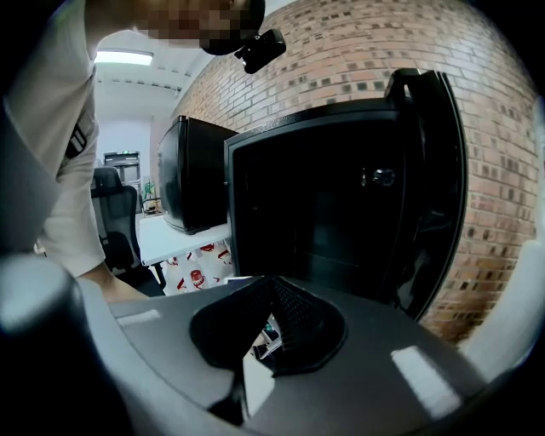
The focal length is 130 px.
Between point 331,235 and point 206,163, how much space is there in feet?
1.87

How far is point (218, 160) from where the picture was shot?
52.3 centimetres

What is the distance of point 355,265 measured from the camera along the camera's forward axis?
0.41m

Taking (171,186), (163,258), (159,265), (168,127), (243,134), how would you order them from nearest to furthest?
(243,134) → (163,258) → (171,186) → (159,265) → (168,127)

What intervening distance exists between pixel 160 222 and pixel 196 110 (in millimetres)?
1275

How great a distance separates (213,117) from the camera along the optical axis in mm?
875

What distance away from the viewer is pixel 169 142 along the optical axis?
407 mm

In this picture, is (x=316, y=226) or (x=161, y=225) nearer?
(x=316, y=226)

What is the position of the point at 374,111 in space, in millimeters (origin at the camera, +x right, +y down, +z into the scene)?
(121, -123, 106)

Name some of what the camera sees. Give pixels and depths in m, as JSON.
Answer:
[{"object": "fridge", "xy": [323, 197], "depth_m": 0.449}]

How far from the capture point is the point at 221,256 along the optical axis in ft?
2.63

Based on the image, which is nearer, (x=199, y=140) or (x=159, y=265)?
(x=199, y=140)

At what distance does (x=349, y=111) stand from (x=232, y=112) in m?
0.92

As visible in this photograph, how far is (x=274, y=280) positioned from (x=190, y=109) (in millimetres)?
1984

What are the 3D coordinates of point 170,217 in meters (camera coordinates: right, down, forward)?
(-0.490, 0.018, 0.518)

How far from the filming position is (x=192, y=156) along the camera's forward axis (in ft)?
1.37

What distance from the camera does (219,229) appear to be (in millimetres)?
532

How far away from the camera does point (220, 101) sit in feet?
2.58
